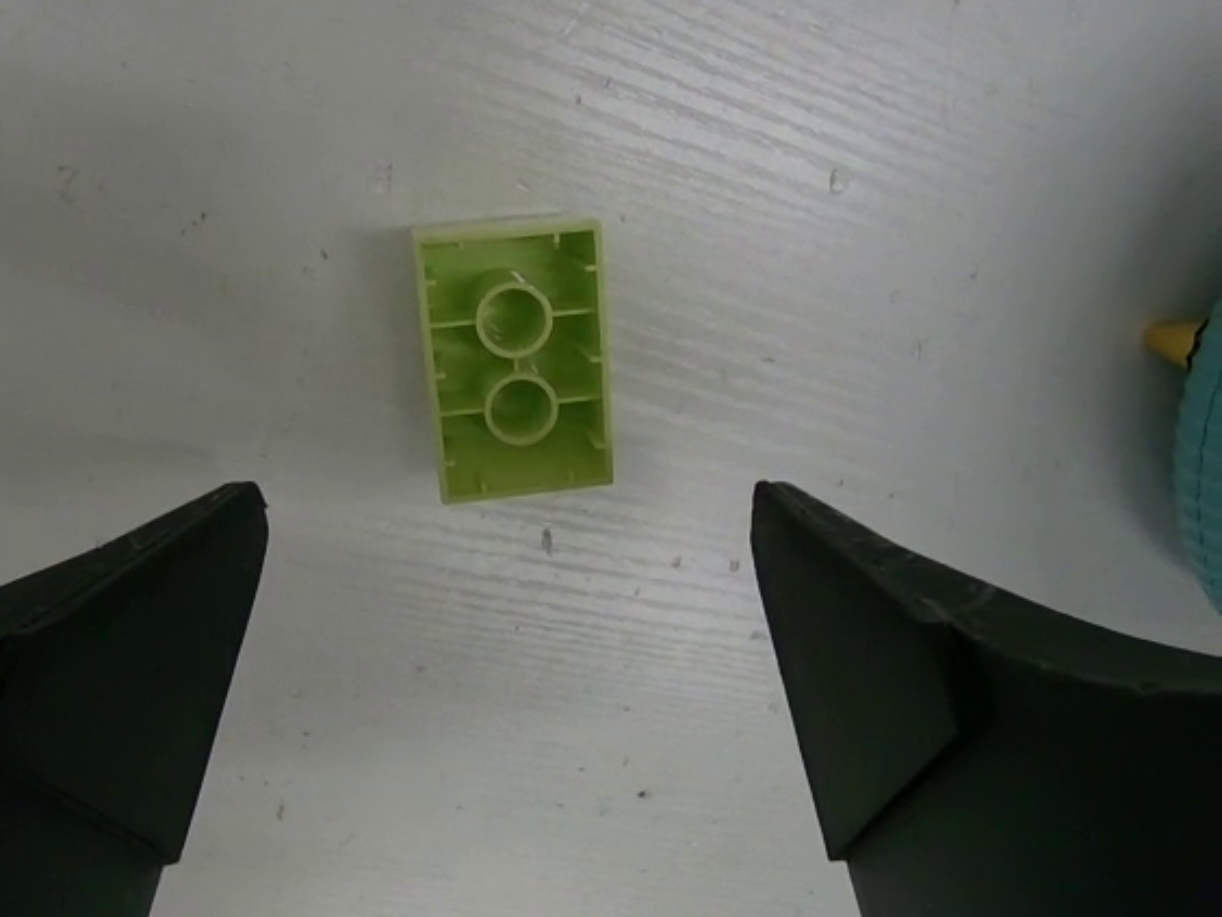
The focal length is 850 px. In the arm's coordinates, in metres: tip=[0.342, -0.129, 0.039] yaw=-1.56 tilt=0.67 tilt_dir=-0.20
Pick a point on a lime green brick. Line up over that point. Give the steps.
Lime green brick: pixel (512, 358)
Where the gripper would land: (499, 496)
Error right in the image ≈ 0.003 m
Error up in the image ≈ 0.025 m
Image right, in the arm's axes = (cos(yaw), sin(yaw)) = (cos(-1.56), sin(-1.56)) = (0.011, -1.000)
Image up, in the arm's axes = (-sin(yaw), cos(yaw)) = (1.000, 0.011)
Move = error right × image right + error up × image up = 0.003 × (0.011, -1.000) + 0.025 × (1.000, 0.011) = (0.025, -0.003) m
Goal = tip + move = (0.342, -0.129) + (0.025, -0.003) = (0.367, -0.132) m
Distance to move = √(0.025² + (-0.003)²) = 0.025 m
Lined up to begin with (within 0.02 m)? 0.025 ≥ 0.02, so no
